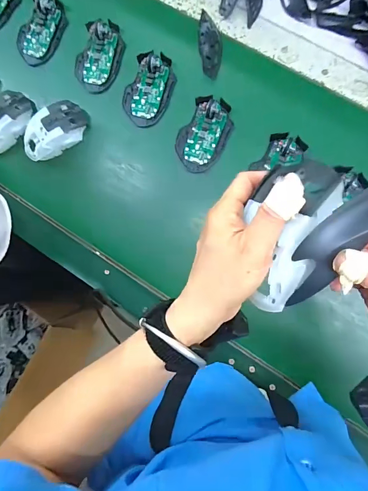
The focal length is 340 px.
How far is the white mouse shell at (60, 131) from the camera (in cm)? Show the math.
Opposite edges: (25, 152), (87, 112)
Physical size ≈ 12.1 cm
Size in pixels = √((87 - 25)² + (152 - 112)²) = 74 px
Depth = focal length × physical size / size in pixels = 340 × 12.1 / 74 = 55.6 cm
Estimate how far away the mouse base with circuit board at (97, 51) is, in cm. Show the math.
Opposite edges: (109, 20), (89, 92)
Physical size ≈ 12.4 cm
Size in pixels = √((109 - 89)² + (92 - 20)²) = 75 px
Depth = focal length × physical size / size in pixels = 340 × 12.4 / 75 = 56.2 cm
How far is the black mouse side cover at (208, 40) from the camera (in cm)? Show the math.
Opposite edges: (209, 16), (209, 78)
Physical size ≈ 9.9 cm
Size in pixels = 78 - 16 = 62 px
Depth = focal length × physical size / size in pixels = 340 × 9.9 / 62 = 54.3 cm
